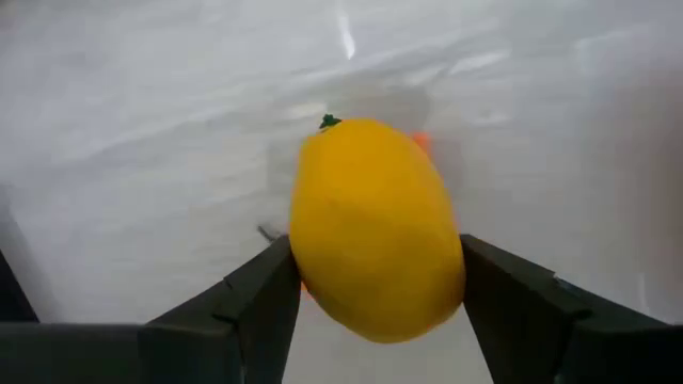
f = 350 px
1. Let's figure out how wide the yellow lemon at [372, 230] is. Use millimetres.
43 millimetres
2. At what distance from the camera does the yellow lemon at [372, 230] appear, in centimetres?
8.0 centimetres
